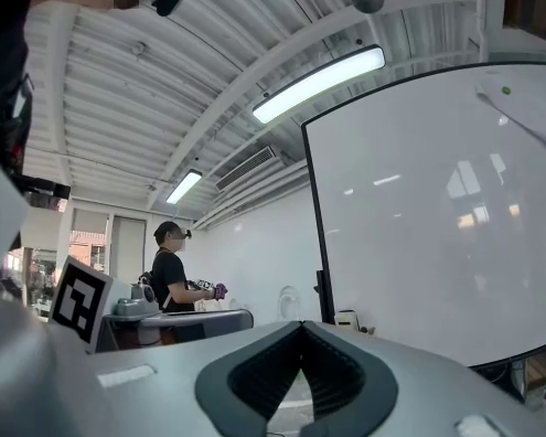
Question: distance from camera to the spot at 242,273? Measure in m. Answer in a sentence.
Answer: The picture puts the spot at 242,273 at a depth of 3.40 meters.

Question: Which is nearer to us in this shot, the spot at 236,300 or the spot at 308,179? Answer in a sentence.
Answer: Of the spot at 308,179 and the spot at 236,300, the one nearer the lens is the spot at 308,179.

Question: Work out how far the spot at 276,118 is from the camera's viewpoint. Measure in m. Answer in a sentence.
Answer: The distance between the lens and the spot at 276,118 is 1.70 meters.

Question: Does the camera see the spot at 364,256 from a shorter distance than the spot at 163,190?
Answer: yes

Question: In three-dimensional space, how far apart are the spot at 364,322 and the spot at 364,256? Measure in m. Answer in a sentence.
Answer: The spot at 364,322 and the spot at 364,256 are 0.18 meters apart.

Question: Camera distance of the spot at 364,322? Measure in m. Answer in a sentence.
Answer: The spot at 364,322 sits 0.35 meters from the camera.

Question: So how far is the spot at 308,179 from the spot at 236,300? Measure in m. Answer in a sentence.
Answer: A string stretched from the spot at 308,179 to the spot at 236,300 would measure 2.86 meters.

